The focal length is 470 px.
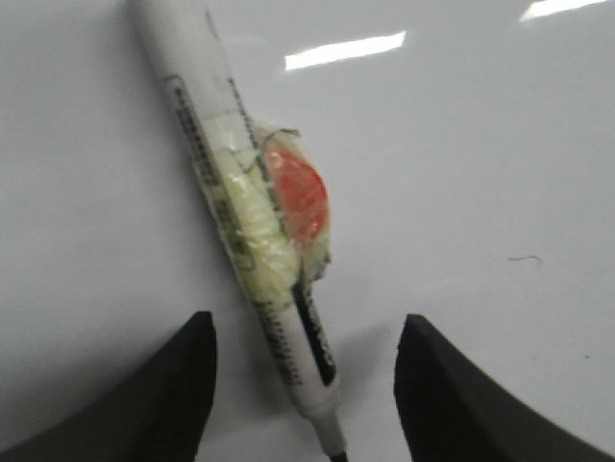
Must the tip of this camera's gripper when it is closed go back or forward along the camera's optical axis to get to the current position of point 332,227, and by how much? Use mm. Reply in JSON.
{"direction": "forward", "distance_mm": 19}

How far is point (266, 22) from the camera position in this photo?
0.12 meters

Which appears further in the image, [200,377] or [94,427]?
[200,377]

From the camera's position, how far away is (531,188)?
14.3 cm

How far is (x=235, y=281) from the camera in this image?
136 millimetres

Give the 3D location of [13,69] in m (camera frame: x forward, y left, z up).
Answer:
(0.114, 0.070, 0.034)

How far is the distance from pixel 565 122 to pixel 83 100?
13.3 centimetres

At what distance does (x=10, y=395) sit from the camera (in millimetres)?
133

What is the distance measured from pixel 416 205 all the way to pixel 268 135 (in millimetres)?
50

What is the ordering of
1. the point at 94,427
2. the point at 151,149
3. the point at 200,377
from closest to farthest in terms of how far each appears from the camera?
the point at 94,427 → the point at 200,377 → the point at 151,149

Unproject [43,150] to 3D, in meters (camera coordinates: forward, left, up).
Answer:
(0.119, 0.066, 0.015)

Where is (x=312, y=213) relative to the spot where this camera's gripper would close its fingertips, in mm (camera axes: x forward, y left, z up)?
(4, -2, 33)

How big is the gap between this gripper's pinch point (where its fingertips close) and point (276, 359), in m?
0.009

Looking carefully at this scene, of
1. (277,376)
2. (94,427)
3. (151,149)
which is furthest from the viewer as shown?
(277,376)

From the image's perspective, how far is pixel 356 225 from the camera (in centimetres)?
13.7

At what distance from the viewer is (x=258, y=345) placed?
5.57 inches

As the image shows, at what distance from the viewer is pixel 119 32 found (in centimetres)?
11.5

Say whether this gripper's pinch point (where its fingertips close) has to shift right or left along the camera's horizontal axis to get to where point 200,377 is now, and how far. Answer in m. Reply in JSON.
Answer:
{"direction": "left", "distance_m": 0.022}

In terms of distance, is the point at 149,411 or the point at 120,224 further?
the point at 120,224

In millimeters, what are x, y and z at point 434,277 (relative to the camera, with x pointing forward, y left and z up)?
(146, -39, -20)

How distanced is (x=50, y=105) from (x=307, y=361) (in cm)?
8.8

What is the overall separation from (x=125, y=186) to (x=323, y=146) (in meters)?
0.05

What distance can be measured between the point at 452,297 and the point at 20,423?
0.431 ft

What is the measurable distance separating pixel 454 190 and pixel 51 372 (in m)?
0.12

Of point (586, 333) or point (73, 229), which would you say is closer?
point (73, 229)

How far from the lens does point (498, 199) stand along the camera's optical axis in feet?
0.47

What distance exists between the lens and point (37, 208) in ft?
0.40
